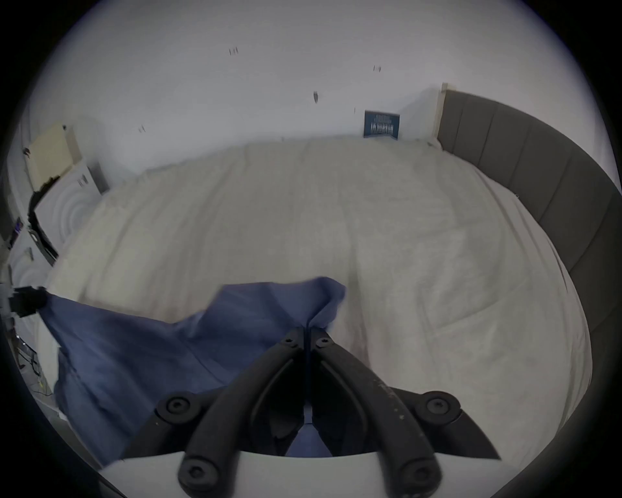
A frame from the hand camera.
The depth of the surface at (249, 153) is 581 mm.
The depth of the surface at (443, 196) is 319 mm.
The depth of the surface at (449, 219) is 270 mm.
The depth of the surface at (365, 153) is 504 mm.
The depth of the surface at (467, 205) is 294 mm.
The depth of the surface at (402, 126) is 699 mm.
